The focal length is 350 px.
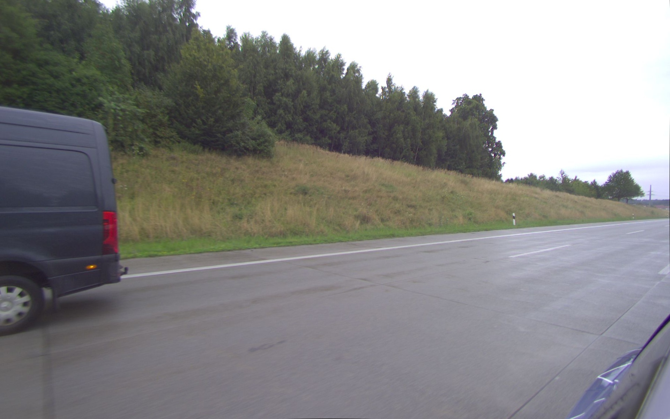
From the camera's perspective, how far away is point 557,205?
163 ft

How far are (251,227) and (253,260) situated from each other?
272 inches

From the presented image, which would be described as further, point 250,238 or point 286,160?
point 286,160

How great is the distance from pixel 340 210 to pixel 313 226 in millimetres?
3349

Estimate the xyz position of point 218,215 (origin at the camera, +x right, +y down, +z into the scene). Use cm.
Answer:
(-520, 47, 1616)

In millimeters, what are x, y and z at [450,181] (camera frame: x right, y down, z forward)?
(13855, -2630, 39963)

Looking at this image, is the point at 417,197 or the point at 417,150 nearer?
the point at 417,197

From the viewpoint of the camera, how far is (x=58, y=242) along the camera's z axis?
4341 millimetres

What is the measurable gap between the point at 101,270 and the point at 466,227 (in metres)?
23.0

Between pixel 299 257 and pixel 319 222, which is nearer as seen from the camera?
pixel 299 257

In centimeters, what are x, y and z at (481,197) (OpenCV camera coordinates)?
(1619, -78, 3714)

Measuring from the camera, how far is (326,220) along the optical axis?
1993 centimetres

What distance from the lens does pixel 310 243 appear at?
14.1 meters

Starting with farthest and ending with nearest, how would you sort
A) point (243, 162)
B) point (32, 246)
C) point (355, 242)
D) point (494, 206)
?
point (494, 206)
point (243, 162)
point (355, 242)
point (32, 246)

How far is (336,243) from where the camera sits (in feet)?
46.7

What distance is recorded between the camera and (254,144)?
2568 cm

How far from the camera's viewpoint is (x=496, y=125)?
73.1 metres

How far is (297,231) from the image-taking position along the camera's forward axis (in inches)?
684

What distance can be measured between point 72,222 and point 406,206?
23021 millimetres

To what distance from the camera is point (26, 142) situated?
13.8 ft

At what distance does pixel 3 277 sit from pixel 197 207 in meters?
12.6

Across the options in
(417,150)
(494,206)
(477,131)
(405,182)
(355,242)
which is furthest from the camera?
(477,131)

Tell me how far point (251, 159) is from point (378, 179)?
467 inches
